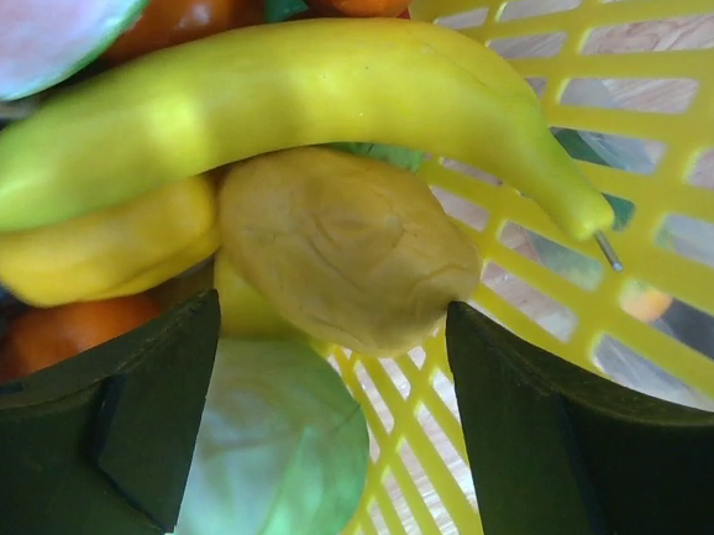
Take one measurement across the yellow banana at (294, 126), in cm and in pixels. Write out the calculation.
Actual size ≈ 13.2 cm
Edge pixels: (15, 122), (549, 130)
Apparent size = √((549 − 15)² + (130 − 122)²) = 534 px
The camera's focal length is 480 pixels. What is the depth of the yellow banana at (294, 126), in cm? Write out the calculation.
Depth = focal length × actual size / apparent size = 480 × 13.2 / 534 = 11.9 cm
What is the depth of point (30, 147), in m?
0.11
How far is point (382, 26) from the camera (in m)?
0.13
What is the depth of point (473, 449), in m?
0.12
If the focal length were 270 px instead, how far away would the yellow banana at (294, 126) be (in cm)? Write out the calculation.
Depth = focal length × actual size / apparent size = 270 × 13.2 / 534 = 6.7 cm
